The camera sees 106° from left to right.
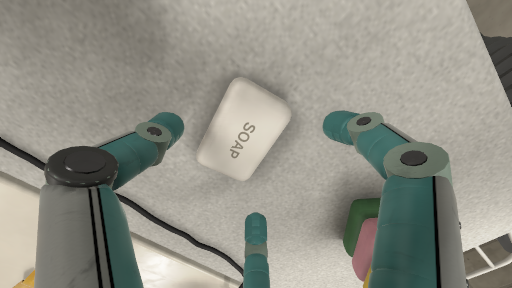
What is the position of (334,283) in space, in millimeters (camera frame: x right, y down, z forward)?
(122, 217, 304)

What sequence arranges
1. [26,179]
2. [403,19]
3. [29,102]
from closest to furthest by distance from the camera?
[403,19]
[29,102]
[26,179]

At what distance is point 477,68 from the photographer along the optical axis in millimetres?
151

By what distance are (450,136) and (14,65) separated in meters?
0.364

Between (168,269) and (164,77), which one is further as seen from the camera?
(168,269)

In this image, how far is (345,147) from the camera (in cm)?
18.4

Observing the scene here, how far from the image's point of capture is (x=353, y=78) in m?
0.153

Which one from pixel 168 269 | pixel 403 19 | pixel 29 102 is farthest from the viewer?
pixel 168 269

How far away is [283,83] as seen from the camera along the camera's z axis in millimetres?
155

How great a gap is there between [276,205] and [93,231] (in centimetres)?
18.9

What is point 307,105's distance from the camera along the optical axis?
0.537 feet

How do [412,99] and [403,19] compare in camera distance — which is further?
[412,99]

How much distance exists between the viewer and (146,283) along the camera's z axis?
1.097 feet

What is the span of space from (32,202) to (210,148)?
263mm

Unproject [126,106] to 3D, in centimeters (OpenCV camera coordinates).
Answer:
(-10.7, -3.1, 16.2)

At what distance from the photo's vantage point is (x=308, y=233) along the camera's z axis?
0.803ft

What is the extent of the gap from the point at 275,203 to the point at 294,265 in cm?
12.7

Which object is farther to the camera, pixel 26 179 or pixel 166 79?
pixel 26 179

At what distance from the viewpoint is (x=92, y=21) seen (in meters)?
0.133

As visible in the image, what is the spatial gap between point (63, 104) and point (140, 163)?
141 millimetres

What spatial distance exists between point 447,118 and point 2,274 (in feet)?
2.097

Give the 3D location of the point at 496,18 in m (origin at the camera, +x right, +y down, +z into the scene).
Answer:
(1.090, -0.569, 0.885)

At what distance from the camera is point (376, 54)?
14.5 centimetres
